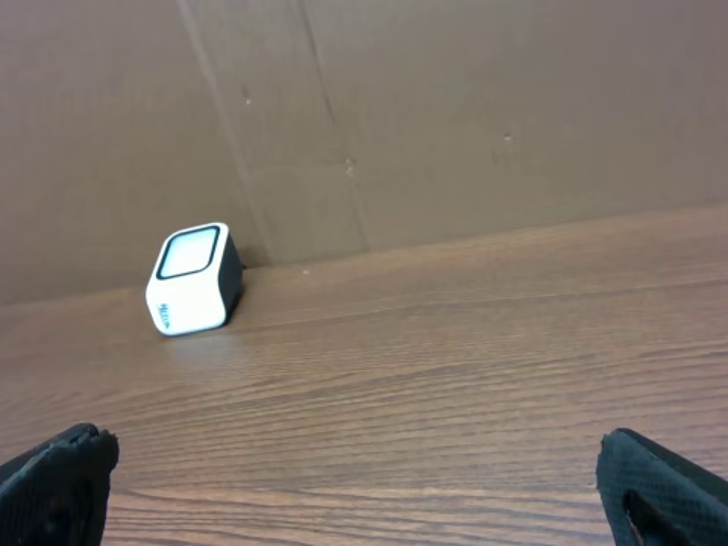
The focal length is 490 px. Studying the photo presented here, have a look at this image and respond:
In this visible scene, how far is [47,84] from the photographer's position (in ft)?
2.137

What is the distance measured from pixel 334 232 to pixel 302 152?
114 millimetres

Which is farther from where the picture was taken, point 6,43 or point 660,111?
point 6,43

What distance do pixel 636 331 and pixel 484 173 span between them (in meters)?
0.267

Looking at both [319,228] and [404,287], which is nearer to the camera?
[404,287]

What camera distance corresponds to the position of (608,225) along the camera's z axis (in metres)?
0.559

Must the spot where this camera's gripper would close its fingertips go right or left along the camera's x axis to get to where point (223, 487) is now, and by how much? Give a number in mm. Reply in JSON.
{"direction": "left", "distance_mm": 99}

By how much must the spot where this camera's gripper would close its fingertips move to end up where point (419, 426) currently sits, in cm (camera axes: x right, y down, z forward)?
(4.0, 7.6, 25.8)

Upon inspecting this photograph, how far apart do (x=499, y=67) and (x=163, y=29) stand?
39.5 cm

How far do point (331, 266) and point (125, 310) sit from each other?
302 mm

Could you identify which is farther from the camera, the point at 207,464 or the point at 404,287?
the point at 404,287

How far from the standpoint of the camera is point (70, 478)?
83 millimetres

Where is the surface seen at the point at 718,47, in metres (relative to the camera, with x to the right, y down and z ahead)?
(0.347, -0.221, 0.474)

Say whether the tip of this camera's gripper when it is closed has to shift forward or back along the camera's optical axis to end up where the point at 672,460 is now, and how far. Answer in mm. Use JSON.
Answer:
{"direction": "back", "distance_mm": 18}

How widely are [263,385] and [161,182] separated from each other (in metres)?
0.384

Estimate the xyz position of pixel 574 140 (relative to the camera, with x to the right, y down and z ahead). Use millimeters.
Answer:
(235, -148, 545)

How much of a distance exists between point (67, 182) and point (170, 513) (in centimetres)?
57.8

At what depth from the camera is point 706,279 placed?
1.378 feet

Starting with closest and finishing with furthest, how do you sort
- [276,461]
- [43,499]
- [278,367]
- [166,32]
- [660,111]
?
[43,499], [276,461], [278,367], [660,111], [166,32]

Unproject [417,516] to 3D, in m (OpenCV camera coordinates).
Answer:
(0.032, 0.143, 0.288)

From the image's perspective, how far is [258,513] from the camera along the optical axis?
31.9 cm

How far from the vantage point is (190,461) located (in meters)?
0.378

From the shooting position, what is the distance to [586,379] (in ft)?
1.154

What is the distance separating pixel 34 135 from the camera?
2.292ft

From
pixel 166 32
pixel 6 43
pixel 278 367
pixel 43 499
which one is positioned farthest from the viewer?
pixel 6 43

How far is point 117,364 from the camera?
21.65 inches

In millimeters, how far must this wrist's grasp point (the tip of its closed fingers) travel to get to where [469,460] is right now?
246
